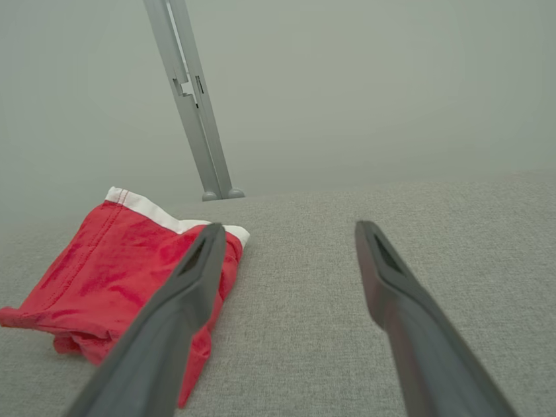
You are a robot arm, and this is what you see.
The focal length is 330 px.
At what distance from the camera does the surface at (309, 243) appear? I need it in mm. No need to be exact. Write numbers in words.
Three hundred thirty-five millimetres
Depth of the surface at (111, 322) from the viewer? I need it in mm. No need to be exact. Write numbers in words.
Two hundred twenty-eight millimetres
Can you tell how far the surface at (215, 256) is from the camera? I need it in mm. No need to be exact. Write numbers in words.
Ninety-eight millimetres
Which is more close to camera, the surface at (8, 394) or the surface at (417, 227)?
The surface at (8, 394)
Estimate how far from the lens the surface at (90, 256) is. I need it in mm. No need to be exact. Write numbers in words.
Two hundred seventy-nine millimetres
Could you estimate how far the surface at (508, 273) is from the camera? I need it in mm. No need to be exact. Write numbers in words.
Two hundred sixty-three millimetres
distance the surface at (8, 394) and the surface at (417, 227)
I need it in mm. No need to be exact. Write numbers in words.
Three hundred seventy-seven millimetres
